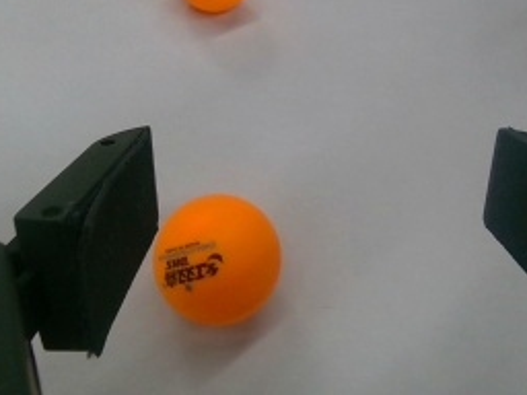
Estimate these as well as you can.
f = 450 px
the ball seen at (217,260)_width (inches): 1.4
